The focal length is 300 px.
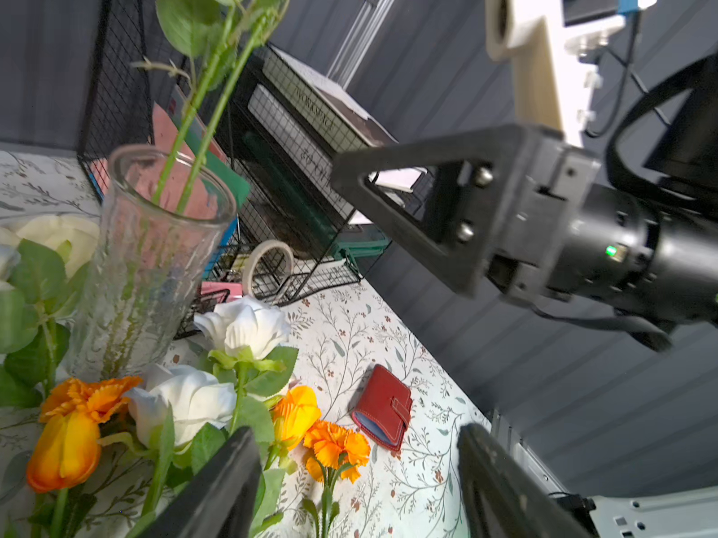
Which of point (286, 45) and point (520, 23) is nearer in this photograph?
point (520, 23)

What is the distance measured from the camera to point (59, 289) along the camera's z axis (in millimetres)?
257

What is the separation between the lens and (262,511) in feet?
0.81

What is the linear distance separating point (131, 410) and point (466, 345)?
58.0 cm

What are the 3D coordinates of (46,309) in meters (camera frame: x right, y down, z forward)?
(-0.263, 0.032, 0.249)

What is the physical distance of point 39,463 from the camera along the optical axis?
0.581 feet

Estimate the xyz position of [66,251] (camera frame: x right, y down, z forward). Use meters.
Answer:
(-0.269, -0.015, 0.273)

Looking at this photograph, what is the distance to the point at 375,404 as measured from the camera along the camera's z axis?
0.41 m

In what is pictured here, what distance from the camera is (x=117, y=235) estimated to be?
0.617 feet

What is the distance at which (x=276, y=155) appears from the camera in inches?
19.80

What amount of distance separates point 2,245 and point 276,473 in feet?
0.97

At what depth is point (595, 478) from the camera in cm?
56.5

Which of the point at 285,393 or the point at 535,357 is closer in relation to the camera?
the point at 285,393

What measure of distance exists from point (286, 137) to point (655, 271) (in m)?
0.47

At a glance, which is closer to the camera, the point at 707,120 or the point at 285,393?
the point at 707,120

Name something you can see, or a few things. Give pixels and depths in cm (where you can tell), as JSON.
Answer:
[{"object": "tape roll", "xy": [268, 266]}, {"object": "orange tulip", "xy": [65, 447], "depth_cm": 18.4}]

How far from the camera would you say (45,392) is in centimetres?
22.7

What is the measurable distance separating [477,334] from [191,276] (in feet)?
1.84
